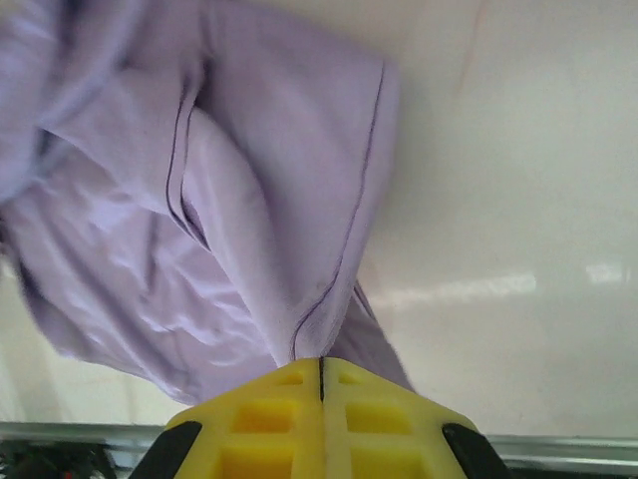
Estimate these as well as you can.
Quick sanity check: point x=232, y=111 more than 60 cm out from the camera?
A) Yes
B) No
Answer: B) No
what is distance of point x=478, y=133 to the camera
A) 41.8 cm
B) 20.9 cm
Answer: B) 20.9 cm
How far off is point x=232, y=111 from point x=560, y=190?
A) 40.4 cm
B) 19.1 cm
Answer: B) 19.1 cm
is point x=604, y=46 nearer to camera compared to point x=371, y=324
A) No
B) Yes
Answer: B) Yes
